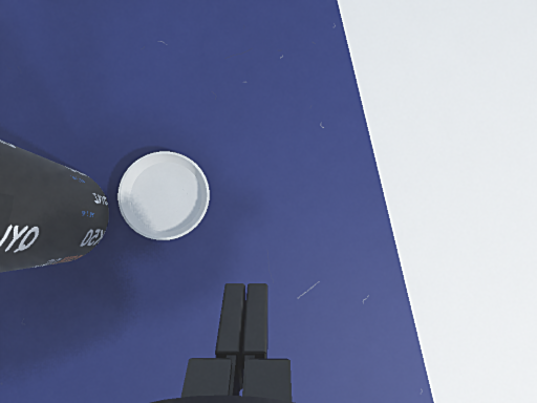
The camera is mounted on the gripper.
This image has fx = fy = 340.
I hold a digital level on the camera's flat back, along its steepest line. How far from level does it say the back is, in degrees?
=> 8
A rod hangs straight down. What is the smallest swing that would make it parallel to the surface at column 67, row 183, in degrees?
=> 0
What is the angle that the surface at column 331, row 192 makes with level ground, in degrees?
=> 0
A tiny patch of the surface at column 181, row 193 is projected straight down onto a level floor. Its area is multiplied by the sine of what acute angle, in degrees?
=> 90
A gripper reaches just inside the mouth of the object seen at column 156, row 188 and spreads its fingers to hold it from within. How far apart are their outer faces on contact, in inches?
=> 1.9
